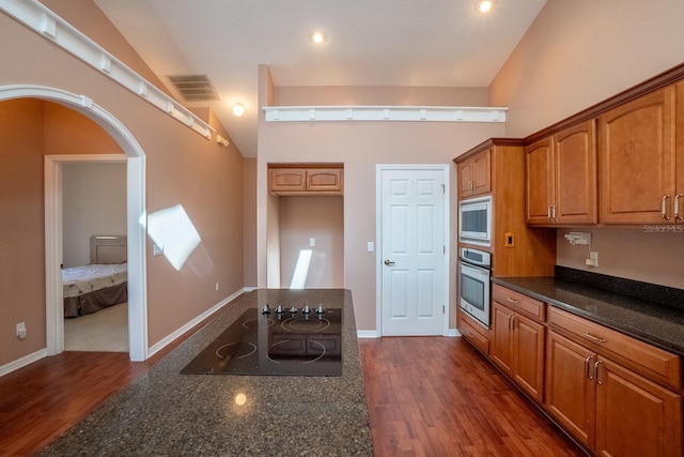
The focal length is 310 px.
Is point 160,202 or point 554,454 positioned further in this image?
point 160,202

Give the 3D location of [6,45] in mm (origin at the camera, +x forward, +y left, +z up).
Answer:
(1892, 2066, 1127)

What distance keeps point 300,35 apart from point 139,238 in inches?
109

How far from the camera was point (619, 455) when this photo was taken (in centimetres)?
159

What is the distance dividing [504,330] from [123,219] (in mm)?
7085

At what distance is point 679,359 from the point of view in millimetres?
1332

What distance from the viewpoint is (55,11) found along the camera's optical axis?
2.55 metres

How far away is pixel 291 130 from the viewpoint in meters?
3.77

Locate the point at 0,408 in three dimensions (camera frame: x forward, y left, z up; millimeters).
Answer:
(2355, 2622, -1379)

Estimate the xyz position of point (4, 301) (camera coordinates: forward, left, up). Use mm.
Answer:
(2834, 3116, -672)

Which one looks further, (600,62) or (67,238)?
(67,238)

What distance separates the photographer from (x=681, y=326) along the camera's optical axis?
1.52m

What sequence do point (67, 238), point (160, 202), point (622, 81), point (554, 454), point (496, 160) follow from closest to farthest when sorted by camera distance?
1. point (554, 454)
2. point (622, 81)
3. point (496, 160)
4. point (160, 202)
5. point (67, 238)

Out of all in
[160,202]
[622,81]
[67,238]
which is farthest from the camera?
[67,238]

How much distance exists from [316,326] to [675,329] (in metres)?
1.76

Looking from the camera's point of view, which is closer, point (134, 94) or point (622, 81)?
point (622, 81)

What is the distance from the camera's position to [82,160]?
3.33 meters

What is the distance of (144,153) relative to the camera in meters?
3.23

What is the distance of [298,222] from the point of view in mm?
4691

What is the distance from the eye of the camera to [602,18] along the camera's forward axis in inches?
98.7

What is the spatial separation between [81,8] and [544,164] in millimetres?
4442

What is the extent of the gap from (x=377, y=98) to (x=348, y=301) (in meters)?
3.09

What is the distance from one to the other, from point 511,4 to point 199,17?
10.6 feet
